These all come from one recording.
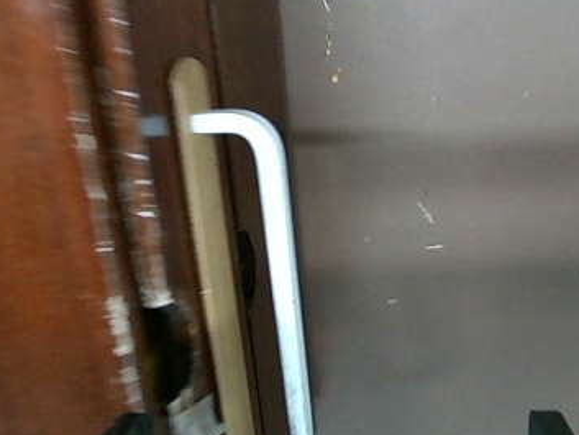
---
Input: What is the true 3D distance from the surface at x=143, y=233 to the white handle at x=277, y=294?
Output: 6.3 centimeters
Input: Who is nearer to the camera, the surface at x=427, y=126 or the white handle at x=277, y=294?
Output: the white handle at x=277, y=294
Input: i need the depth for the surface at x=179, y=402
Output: 24.0 centimeters
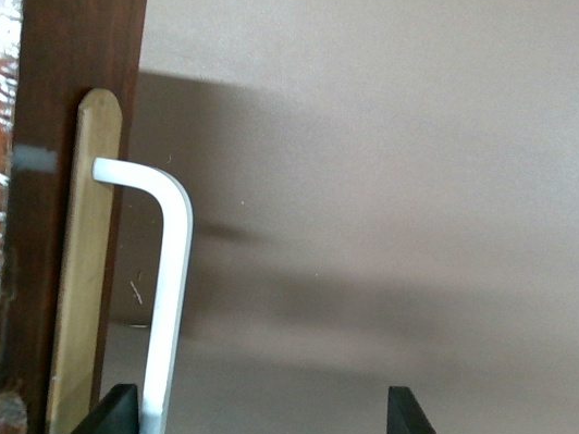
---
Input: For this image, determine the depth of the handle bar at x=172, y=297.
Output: 13.5 centimeters
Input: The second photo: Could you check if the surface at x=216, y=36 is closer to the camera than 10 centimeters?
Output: no
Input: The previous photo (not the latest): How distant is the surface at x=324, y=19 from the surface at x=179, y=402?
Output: 23.8 centimeters
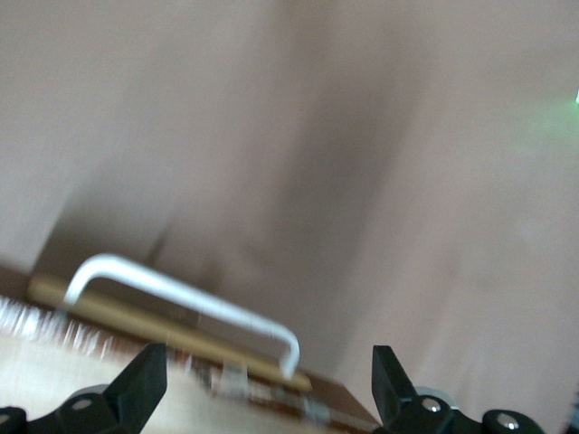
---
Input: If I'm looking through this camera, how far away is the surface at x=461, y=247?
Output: 49.8 centimeters
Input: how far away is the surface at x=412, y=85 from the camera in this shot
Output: 45.4 centimeters
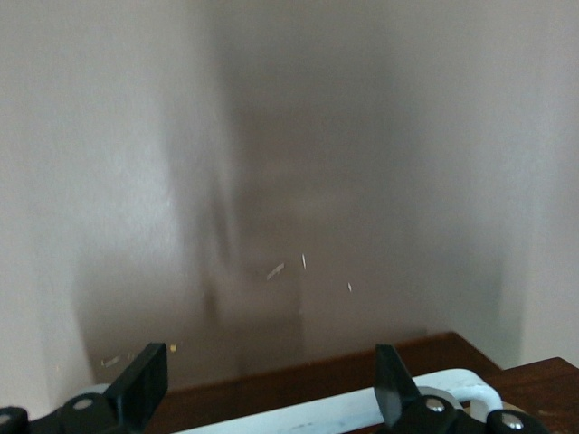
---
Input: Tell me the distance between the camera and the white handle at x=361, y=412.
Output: 18.1 centimeters
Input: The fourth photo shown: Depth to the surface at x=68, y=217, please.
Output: 24.0 centimeters
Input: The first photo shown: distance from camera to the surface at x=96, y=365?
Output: 22.5 centimeters
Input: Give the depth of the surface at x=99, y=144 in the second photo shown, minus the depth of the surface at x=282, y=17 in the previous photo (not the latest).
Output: -26.0 centimeters
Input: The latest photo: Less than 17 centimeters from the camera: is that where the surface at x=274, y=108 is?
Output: no
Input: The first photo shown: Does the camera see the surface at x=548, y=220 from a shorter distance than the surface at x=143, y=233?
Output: no
